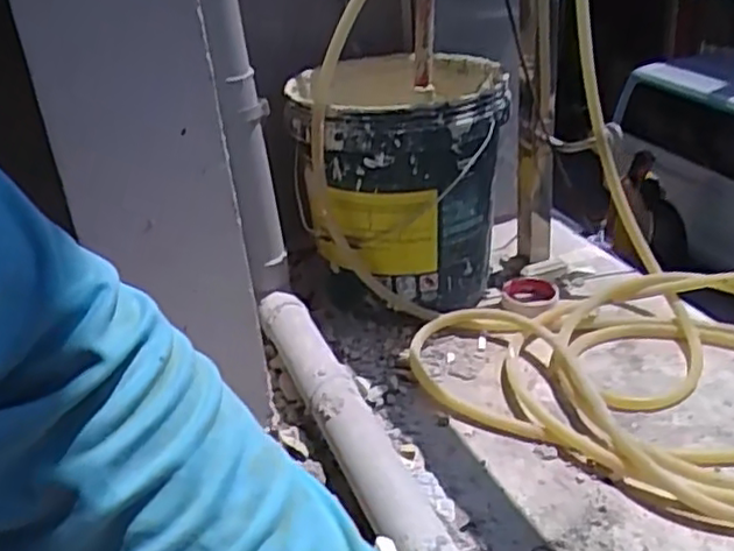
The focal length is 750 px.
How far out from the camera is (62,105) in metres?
0.691

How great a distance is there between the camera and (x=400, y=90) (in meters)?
1.095

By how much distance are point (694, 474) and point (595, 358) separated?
0.768 feet

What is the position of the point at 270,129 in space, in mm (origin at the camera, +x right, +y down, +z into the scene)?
(-130, -196, 1004)

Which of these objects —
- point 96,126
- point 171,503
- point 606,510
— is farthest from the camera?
point 606,510

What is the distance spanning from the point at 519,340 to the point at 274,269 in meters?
0.345

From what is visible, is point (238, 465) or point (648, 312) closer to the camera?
point (238, 465)

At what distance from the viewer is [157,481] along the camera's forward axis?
10.98 inches

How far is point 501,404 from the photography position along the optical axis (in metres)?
0.893

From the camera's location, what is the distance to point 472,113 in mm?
941

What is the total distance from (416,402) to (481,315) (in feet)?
0.567

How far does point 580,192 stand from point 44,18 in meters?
0.885

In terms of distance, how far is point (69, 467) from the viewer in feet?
0.891

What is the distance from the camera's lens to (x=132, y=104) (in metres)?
0.662

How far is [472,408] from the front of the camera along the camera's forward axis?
90.9 cm

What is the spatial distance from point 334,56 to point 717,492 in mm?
767

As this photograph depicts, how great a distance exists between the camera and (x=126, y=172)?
71.6 cm

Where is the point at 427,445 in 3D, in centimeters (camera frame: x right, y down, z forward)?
(6.9, 19.6, 85.8)

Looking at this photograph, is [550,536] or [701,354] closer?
[550,536]

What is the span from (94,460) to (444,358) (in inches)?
29.81

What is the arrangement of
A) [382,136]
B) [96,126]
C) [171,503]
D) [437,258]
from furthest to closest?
[437,258], [382,136], [96,126], [171,503]

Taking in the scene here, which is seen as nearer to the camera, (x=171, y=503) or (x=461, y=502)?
(x=171, y=503)

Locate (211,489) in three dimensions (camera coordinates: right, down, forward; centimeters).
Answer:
(-5.9, 8.1, 28.3)
